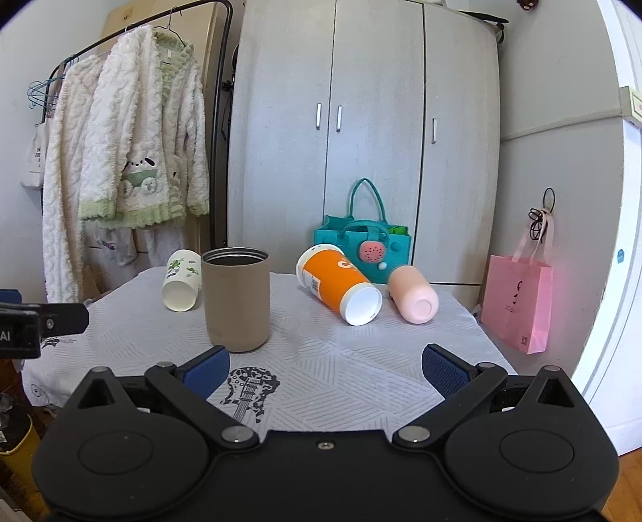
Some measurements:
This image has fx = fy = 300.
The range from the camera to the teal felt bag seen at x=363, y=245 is 0.84 meters.
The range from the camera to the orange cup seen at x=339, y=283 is 0.39 meters.
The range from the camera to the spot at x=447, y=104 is 0.90 meters.
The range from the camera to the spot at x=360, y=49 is 0.83 meters.
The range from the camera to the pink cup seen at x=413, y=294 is 0.39 meters.
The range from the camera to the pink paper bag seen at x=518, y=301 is 0.78 meters.
